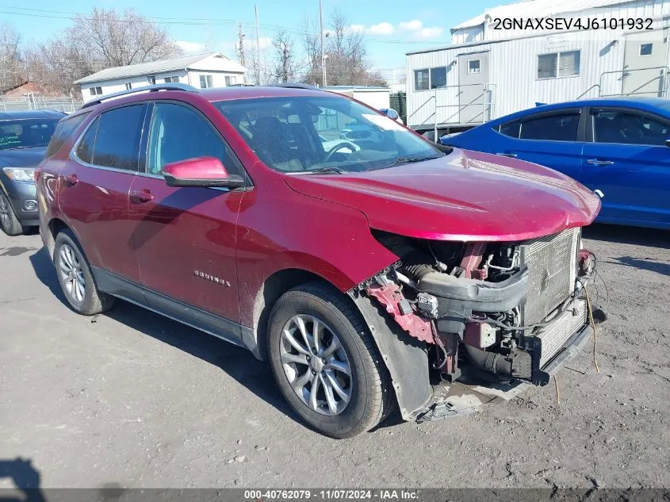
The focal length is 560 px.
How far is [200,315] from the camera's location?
12.0 feet

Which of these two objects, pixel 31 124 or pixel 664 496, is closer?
pixel 664 496

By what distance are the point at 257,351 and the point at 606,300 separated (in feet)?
9.97

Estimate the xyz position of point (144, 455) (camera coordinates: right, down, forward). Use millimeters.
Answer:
(-1052, 1131, 3096)

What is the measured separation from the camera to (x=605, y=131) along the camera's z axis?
6.46 metres

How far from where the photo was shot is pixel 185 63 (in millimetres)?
39406

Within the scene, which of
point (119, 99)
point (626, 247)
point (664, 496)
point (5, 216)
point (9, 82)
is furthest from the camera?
point (9, 82)

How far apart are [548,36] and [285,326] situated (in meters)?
18.1

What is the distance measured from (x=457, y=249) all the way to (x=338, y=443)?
4.13 feet

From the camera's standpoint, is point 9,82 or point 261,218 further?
point 9,82

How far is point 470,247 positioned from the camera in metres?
2.70

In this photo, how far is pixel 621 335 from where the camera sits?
4.06 m

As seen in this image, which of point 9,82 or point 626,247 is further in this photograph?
point 9,82

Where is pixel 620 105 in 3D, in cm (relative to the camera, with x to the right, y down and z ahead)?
(322, -165, 632)

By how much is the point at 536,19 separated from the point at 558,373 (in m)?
23.5

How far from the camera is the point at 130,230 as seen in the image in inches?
159

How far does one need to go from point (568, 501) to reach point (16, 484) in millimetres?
2763

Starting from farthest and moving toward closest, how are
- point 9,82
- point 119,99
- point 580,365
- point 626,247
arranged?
point 9,82, point 626,247, point 119,99, point 580,365

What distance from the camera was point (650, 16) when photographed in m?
18.4

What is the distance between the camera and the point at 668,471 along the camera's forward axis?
267cm

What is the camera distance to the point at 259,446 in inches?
122

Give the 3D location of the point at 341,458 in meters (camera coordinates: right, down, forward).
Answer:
(0.03, 1.10, 2.95)

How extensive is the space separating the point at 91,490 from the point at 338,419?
4.29ft
